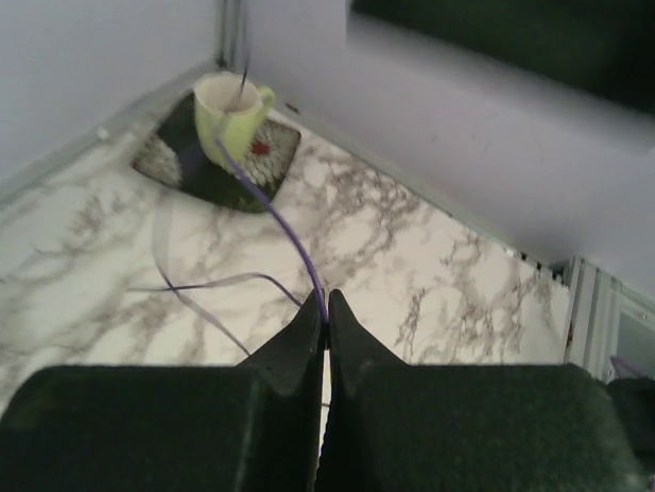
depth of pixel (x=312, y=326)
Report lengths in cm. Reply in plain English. Pixel (x=312, y=326) appears at a camera distance of 10.6 centimetres.
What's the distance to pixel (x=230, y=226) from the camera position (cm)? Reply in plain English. From the viewpoint of this photo, pixel (x=230, y=226) is 56.4 centimetres away.
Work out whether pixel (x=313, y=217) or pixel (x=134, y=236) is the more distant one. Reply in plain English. In this photo, of pixel (x=313, y=217) and pixel (x=134, y=236), the more distant one is pixel (x=313, y=217).
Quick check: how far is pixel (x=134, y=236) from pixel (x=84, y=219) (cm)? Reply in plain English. A string stretched from pixel (x=134, y=236) to pixel (x=84, y=219) would measure 6.4 centimetres.
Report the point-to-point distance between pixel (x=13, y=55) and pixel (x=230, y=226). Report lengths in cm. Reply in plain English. Straight-line distance, pixel (x=13, y=55) to pixel (x=230, y=226): 30.4 centimetres.
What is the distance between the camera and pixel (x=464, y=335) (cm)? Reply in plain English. Along the camera's viewing axis, pixel (x=464, y=335) is 56.4 centimetres out.
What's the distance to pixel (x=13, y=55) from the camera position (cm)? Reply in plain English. By my estimate, pixel (x=13, y=55) is 46.0 centimetres from the camera.
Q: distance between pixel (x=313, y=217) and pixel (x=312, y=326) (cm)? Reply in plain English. Between pixel (x=313, y=217) and pixel (x=312, y=326), the distance is 50.8 centimetres.
